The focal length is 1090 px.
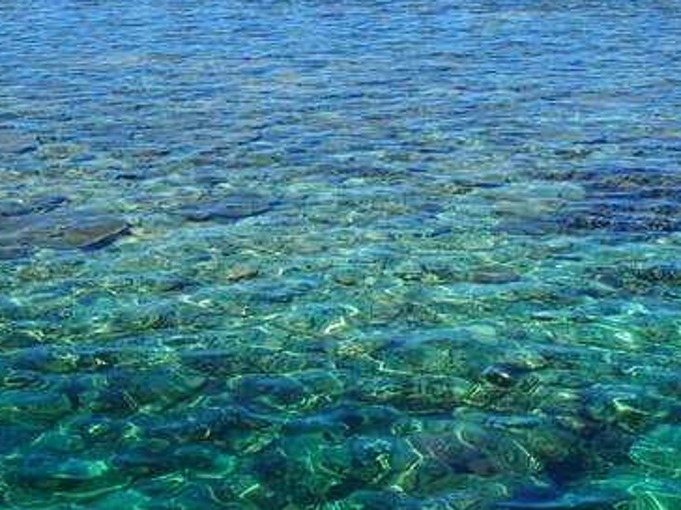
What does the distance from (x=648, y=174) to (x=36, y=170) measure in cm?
858

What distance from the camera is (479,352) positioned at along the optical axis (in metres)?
9.88

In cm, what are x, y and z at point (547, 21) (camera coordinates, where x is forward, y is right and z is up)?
(2977, 563, 637)

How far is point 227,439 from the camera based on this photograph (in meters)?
8.38

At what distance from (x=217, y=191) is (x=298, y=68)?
9.30 meters

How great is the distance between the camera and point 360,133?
17643 mm

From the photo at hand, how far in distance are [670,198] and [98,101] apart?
426 inches

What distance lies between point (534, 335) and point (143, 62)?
15.9 metres

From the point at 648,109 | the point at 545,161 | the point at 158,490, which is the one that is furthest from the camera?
the point at 648,109

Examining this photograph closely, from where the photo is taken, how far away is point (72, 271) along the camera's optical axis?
1165 centimetres

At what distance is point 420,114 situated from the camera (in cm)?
1892

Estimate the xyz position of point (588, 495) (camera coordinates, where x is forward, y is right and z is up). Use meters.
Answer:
(7.65, 1.72, -1.67)

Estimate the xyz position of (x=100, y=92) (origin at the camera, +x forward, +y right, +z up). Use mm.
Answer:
(20922, -4635, 3138)

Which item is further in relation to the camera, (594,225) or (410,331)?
(594,225)

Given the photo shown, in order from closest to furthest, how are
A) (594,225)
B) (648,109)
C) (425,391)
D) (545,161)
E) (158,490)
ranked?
1. (158,490)
2. (425,391)
3. (594,225)
4. (545,161)
5. (648,109)

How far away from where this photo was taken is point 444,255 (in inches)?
481

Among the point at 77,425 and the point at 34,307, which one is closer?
the point at 77,425

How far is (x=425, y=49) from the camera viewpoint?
2551cm

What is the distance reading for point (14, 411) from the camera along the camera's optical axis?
876 cm

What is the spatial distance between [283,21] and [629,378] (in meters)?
22.4

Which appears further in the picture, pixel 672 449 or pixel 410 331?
pixel 410 331

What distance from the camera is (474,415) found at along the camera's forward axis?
28.7 feet

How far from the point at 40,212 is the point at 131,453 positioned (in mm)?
6162
